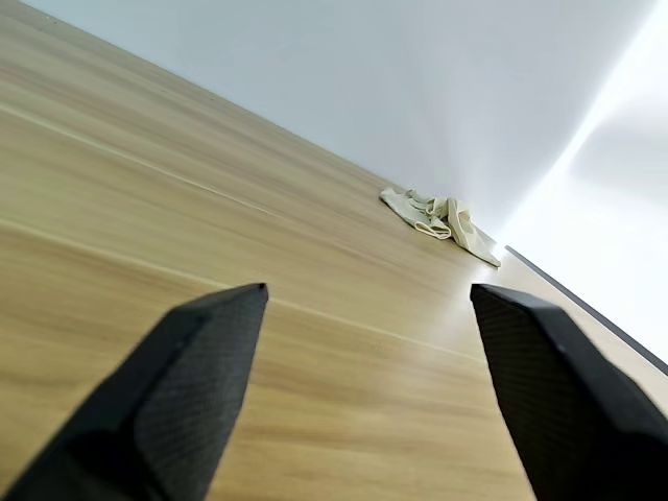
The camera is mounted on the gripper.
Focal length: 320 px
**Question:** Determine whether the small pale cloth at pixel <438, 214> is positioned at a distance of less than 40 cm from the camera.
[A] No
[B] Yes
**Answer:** A

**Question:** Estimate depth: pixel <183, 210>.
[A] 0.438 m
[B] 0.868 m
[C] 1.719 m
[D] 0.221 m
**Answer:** D

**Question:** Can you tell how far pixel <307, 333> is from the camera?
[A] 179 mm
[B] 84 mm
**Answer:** A

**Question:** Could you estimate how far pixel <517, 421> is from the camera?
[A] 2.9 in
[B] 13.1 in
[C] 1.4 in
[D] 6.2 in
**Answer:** A

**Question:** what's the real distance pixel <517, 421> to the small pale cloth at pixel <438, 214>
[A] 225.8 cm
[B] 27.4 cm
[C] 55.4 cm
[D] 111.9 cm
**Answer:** C

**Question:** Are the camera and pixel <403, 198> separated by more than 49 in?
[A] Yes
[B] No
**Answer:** B

